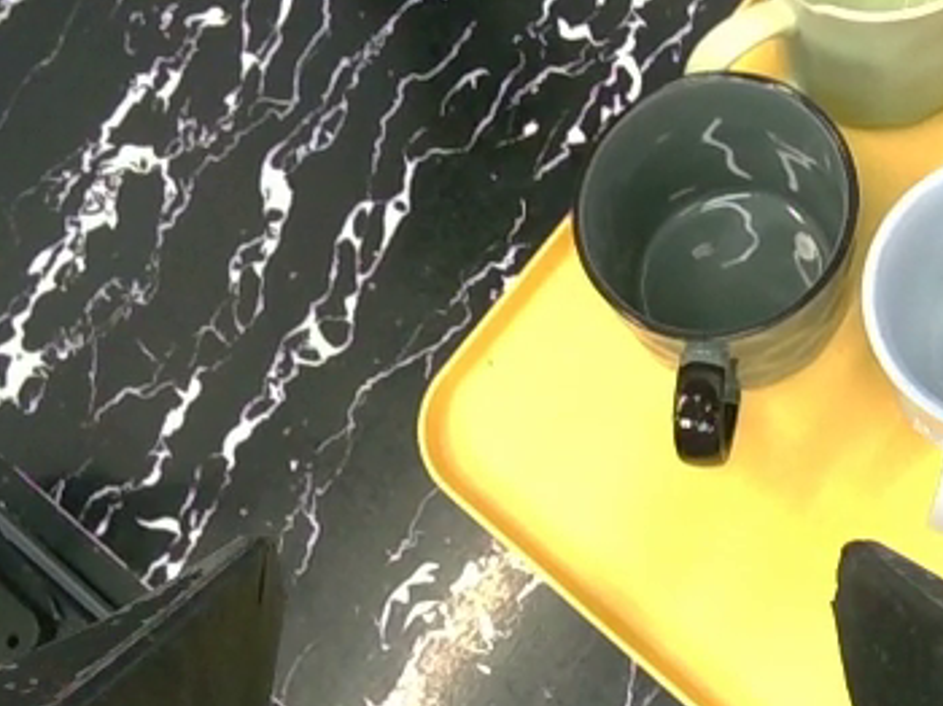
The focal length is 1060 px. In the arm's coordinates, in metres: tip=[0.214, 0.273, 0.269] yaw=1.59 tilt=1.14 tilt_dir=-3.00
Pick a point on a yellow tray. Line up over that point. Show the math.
Yellow tray: at (699, 567)
Where the gripper would land: (751, 648)
Error right in the picture ≈ -0.017 m
Error up in the picture ≈ 0.030 m
Picture right, in the arm's axes = (cos(yaw), sin(yaw)) = (cos(1.59), sin(1.59)) = (-0.019, 1.000)
Picture up, in the arm's axes = (-sin(yaw), cos(yaw)) = (-1.000, -0.019)
Move = error right * picture right + error up * picture up = -0.017 * (-0.019, 1.000) + 0.030 * (-1.000, -0.019) = (-0.030, -0.018) m
New position = tip + move = (0.214, 0.273) + (-0.030, -0.018) = (0.184, 0.255) m
Distance to move = sqrt((-0.030)^2 + (-0.018)^2) = 0.035 m
Lined up to begin with (within 0.02 m)? 0.035 >= 0.02, so no
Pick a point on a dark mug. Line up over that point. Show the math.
Dark mug: at (715, 208)
Where the gripper would land: (751, 648)
Error right in the picture ≈ -0.003 m
Error up in the picture ≈ 0.166 m
Picture right, in the arm's axes = (cos(yaw), sin(yaw)) = (cos(1.59), sin(1.59)) = (-0.019, 1.000)
Picture up, in the arm's axes = (-sin(yaw), cos(yaw)) = (-1.000, -0.019)
Move = error right * picture right + error up * picture up = -0.003 * (-0.019, 1.000) + 0.166 * (-1.000, -0.019) = (-0.166, -0.006) m
New position = tip + move = (0.214, 0.273) + (-0.166, -0.006) = (0.048, 0.267) m
Distance to move = sqrt((-0.166)^2 + (-0.006)^2) = 0.166 m
Lined up to begin with (within 0.02 m)? 0.166 >= 0.02, so no
